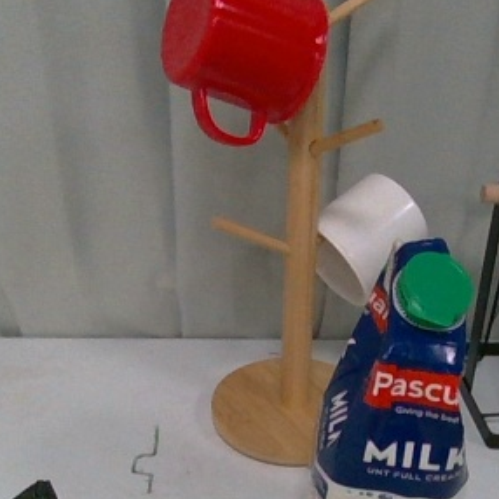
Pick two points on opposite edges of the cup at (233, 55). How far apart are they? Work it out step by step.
Real size ~ 8.9 cm
Endpoints: (163, 32), (314, 82)
Apparent size = sqrt((314 - 163)**2 + (82 - 32)**2) = 159 px
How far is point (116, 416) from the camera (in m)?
0.54
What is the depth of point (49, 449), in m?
0.50
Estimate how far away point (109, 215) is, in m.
0.55
